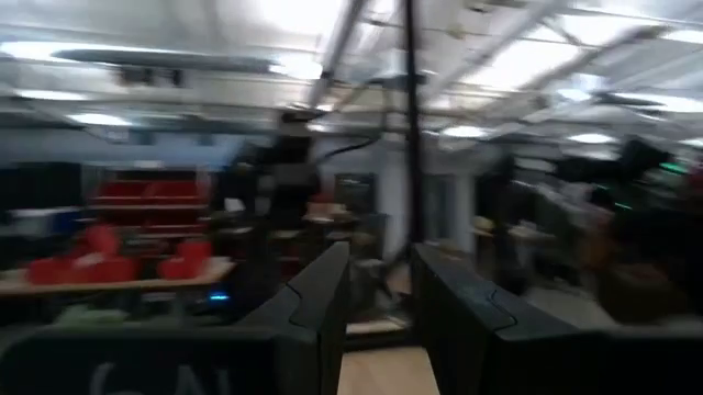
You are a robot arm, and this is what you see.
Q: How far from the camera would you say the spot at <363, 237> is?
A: ~247.4 cm
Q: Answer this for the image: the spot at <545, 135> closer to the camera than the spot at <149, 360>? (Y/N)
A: N
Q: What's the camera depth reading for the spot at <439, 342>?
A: ~8.2 cm
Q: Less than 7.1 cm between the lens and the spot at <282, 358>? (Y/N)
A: Y
